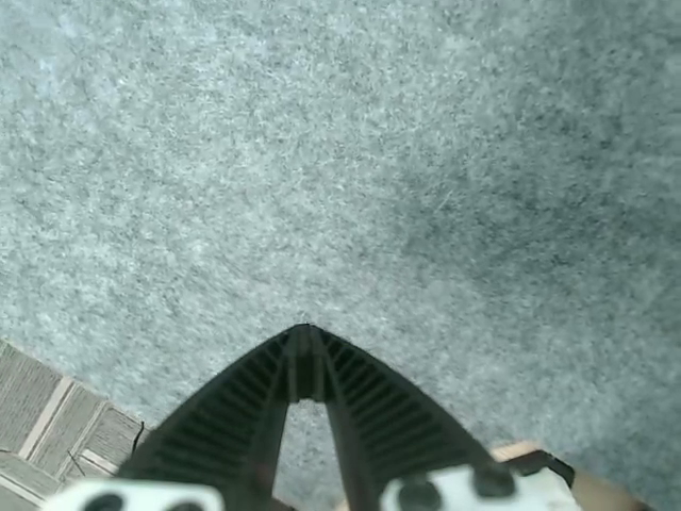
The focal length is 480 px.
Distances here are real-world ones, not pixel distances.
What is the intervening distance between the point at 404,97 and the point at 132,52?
0.093 m

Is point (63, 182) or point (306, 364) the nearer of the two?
point (306, 364)

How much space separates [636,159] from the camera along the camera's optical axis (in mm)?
163

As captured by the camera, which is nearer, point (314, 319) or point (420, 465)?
point (420, 465)

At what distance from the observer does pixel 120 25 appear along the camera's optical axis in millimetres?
161

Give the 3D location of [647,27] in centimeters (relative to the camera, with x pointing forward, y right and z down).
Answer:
(15.0, 9.7, -7.2)

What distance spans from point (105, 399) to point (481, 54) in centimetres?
19.9

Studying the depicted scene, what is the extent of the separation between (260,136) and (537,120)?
0.310 ft

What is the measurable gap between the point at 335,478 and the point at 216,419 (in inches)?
5.39

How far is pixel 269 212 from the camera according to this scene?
17.7cm

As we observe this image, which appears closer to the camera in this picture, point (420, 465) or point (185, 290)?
point (420, 465)

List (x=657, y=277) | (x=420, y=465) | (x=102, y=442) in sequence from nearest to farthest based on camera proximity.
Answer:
(x=420, y=465), (x=657, y=277), (x=102, y=442)

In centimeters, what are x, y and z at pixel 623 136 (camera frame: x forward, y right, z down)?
(16.1, 9.5, -4.0)

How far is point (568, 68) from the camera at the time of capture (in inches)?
6.13

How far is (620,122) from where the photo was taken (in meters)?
0.160

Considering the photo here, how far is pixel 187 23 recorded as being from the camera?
0.159m

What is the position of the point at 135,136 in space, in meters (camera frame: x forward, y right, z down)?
(0.172, -0.072, -0.043)

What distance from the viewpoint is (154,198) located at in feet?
0.584

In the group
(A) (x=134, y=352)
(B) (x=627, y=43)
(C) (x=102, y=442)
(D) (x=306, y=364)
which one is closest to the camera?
(D) (x=306, y=364)

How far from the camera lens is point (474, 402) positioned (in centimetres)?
19.2

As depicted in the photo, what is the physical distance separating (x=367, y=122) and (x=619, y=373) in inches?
5.29

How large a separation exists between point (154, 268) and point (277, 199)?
0.056 meters

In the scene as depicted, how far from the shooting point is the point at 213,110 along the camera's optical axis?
0.548ft
